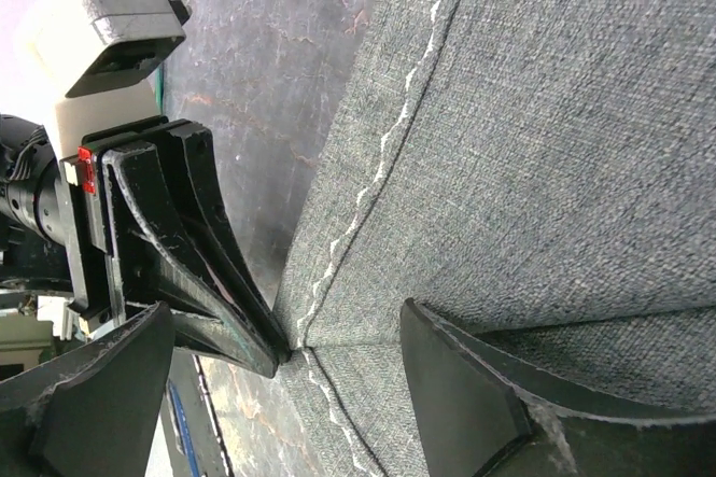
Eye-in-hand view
- the cloth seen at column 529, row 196 distance from lens (inches): 5
- end effector lateral offset to the cloth (inches; use signs: + is left): -3
